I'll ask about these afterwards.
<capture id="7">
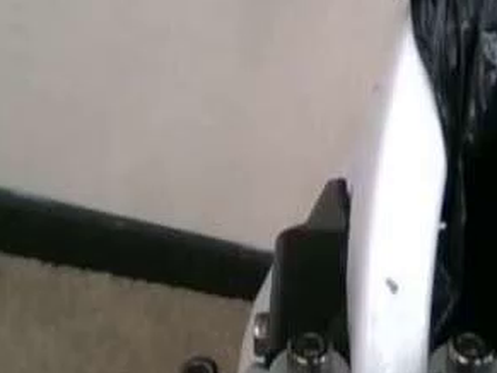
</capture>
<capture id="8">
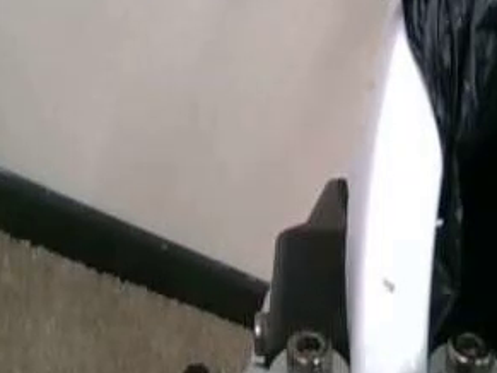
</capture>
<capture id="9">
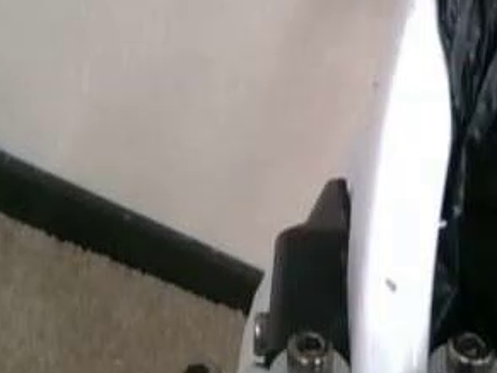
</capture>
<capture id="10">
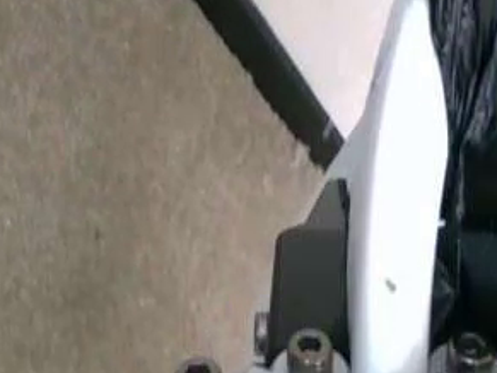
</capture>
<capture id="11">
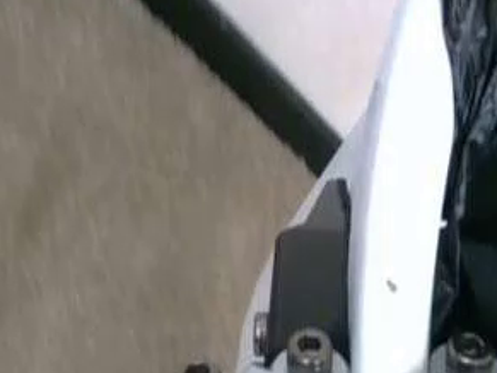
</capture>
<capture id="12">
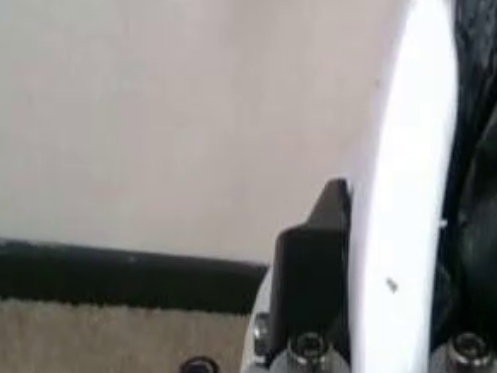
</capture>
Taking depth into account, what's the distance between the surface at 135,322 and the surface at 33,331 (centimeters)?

Around 8.8 cm, point to point.

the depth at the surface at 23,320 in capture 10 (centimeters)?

Close to 40.5 cm.

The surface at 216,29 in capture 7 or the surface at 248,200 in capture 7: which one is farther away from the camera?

The surface at 248,200 in capture 7, I'd say.

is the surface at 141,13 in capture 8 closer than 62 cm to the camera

Yep.

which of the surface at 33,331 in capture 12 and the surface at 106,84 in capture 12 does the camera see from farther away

It would be the surface at 33,331 in capture 12.

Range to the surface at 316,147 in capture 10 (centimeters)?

Close to 64.7 cm.

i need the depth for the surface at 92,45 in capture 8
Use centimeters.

Approximately 40.4 cm.

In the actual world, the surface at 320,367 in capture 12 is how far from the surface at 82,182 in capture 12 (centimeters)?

Around 39.5 cm.

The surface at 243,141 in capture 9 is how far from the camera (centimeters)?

It's about 47.9 cm away.

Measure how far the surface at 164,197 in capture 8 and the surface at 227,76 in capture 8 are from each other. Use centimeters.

Just about 11.1 cm.

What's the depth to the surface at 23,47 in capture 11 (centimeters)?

It's about 43.7 cm away.

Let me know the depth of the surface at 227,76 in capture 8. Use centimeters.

Looks like 42.0 cm.

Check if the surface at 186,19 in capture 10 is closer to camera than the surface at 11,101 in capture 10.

Nope.

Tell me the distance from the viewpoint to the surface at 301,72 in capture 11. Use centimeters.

About 52.4 cm from the camera.

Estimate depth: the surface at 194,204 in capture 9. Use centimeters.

Around 52.2 cm.

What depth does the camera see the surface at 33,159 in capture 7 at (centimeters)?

Depth: 44.9 cm.

